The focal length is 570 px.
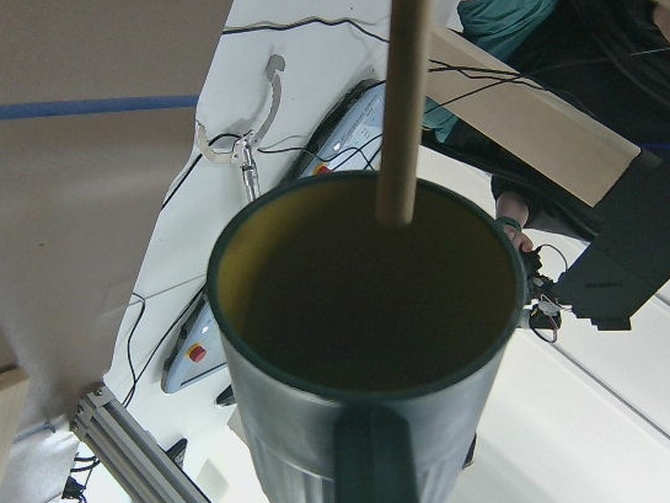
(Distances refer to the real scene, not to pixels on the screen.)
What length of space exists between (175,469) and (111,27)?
0.458 m

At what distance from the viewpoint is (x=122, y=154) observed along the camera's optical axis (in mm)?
439

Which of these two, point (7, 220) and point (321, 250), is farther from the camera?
point (7, 220)

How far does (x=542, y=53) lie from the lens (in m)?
1.214

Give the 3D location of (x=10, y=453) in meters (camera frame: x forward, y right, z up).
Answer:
(0.594, -0.339, -0.211)

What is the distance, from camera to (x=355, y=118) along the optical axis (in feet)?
3.033

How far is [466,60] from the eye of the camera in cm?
96.1

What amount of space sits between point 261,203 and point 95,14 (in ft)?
0.833

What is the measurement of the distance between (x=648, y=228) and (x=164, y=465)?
2.504 feet

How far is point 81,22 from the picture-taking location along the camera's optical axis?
0.339 metres

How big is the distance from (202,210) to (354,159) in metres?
0.327

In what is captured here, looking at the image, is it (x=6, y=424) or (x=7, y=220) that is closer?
(x=7, y=220)

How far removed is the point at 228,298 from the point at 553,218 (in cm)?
123.2

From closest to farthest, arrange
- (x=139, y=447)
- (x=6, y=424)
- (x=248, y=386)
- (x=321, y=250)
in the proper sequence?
(x=248, y=386) → (x=321, y=250) → (x=6, y=424) → (x=139, y=447)

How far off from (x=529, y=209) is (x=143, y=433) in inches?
38.46

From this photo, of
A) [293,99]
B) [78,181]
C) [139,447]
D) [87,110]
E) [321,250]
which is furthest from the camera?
[293,99]

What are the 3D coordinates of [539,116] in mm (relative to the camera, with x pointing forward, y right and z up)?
(923, 329, 218)

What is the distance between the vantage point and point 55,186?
408 millimetres

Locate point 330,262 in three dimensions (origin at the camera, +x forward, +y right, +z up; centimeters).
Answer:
(18.1, -0.2, -0.3)

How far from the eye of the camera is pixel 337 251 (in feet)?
0.589

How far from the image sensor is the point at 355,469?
11.0cm

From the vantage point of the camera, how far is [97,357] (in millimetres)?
614

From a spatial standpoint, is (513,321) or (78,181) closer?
(513,321)
